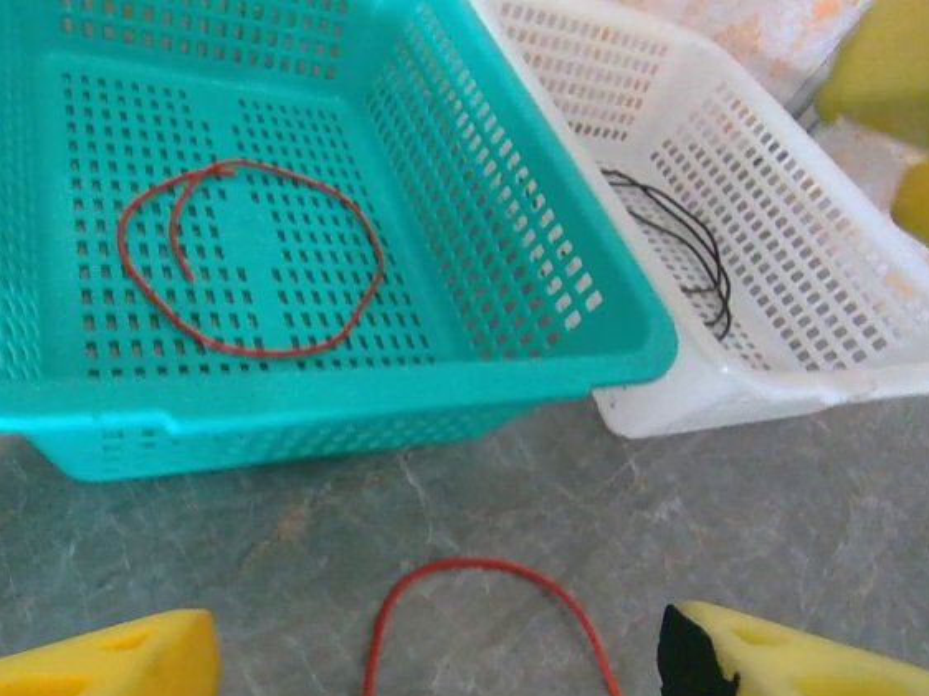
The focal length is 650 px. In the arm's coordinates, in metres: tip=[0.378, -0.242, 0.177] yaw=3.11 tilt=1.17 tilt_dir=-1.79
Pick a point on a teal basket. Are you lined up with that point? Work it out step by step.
Teal basket: at (57, 108)
Spot straight below the gripper: below the picture
Offset right in the picture ≈ -0.158 m
Offset up in the picture ≈ 0.309 m
Picture right, in the arm's axes = (cos(yaw), sin(yaw)) = (cos(3.11), sin(3.11)) = (-1.000, 0.032)
Picture up, in the arm's axes = (-sin(yaw), cos(yaw)) = (-0.032, -1.000)
Move = offset right × picture right + offset up × picture up = -0.158 × (-1.000, 0.032) + 0.309 × (-0.032, -1.000) = (0.148, -0.314) m
Target = tip + move = (0.378, -0.242) + (0.148, -0.314) = (0.526, -0.556) m
Length of the move = √(0.148² + (-0.314)²) = 0.347 m
Lined up (within 0.02 m)? 0.347 ≥ 0.02, so no
